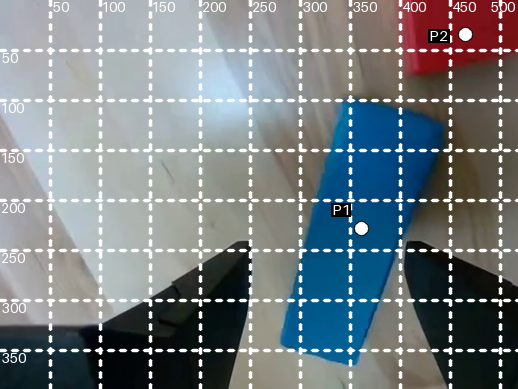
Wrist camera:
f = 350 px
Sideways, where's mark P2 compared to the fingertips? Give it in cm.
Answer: right: 3
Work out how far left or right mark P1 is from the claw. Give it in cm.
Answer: right: 1
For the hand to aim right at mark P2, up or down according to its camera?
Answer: up
